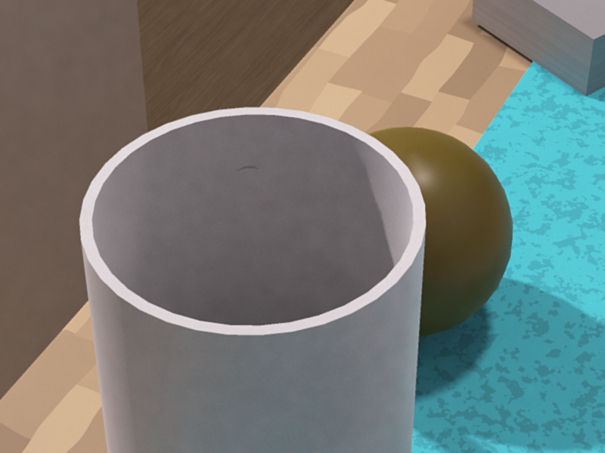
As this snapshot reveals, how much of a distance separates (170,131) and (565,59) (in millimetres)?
242

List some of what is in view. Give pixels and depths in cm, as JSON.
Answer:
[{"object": "mug", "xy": [255, 259], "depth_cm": 47.0}]

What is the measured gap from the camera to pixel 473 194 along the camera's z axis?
493 mm

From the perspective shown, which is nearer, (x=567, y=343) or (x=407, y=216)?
(x=407, y=216)

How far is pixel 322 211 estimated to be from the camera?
17.82 inches

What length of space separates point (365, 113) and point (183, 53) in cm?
159.8

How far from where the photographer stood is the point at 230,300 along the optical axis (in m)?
0.480

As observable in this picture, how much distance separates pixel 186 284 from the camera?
0.468 metres

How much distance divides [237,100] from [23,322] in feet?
1.896

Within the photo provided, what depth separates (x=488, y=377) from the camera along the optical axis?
0.517 metres

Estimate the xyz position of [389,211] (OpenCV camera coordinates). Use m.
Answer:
(0.023, -0.004, 0.430)

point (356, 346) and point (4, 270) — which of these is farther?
point (4, 270)

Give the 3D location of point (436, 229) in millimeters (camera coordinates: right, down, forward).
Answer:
(40, 1, 486)

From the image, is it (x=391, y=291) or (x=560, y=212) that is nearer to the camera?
(x=391, y=291)

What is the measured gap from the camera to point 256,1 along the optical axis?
7.525 feet

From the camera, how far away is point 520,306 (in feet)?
1.775

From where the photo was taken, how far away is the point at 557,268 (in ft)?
1.821

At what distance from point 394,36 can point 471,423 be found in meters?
0.210
